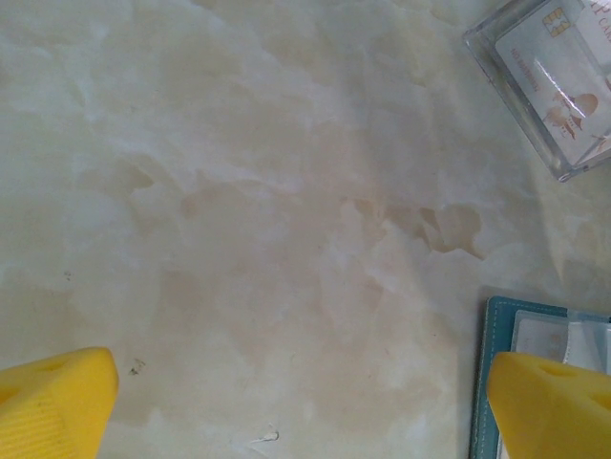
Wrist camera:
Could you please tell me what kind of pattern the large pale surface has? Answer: It has a marbled pattern with cream, beige and light brown patches.
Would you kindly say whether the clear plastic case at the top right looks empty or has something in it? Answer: The clear plastic case has something printed inside it, so it is not empty.
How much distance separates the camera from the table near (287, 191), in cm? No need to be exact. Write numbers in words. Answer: sixteen centimetres
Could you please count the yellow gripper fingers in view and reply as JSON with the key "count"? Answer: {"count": 2}
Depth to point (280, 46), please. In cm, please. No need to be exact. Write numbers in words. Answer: sixteen centimetres
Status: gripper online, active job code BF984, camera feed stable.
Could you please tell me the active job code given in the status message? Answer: The active job code is BF984.
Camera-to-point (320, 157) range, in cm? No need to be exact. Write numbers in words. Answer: seventeen centimetres
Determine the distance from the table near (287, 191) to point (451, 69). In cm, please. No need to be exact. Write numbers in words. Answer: twelve centimetres
